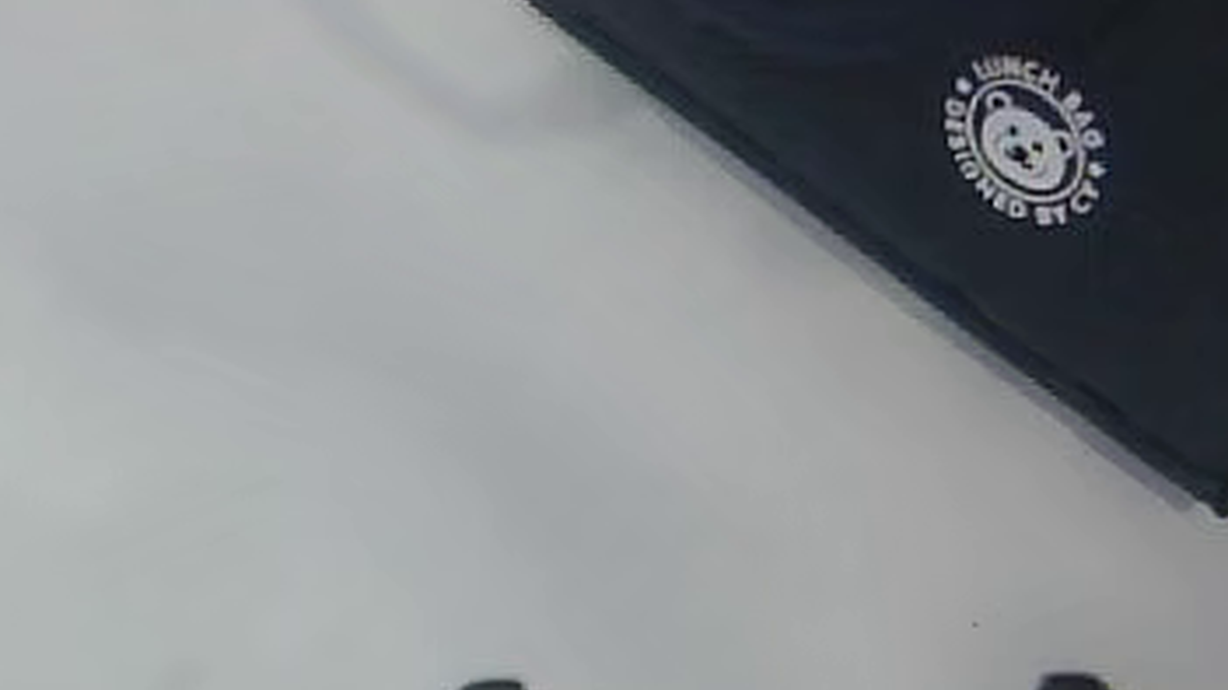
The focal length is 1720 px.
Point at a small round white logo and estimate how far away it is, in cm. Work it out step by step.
Pixel: (1023, 131)
Opposite edges: (962, 77), (1093, 208)
Size in pixels = sqrt((1093 - 962)^2 + (208 - 77)^2) = 185 px
Actual size ≈ 3.0 cm
Distance = focal length * actual size / size in pixels = 1720 * 3.0 / 185 = 27.9 cm
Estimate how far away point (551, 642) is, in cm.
33.4
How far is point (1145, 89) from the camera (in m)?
0.256
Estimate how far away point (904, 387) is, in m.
0.357
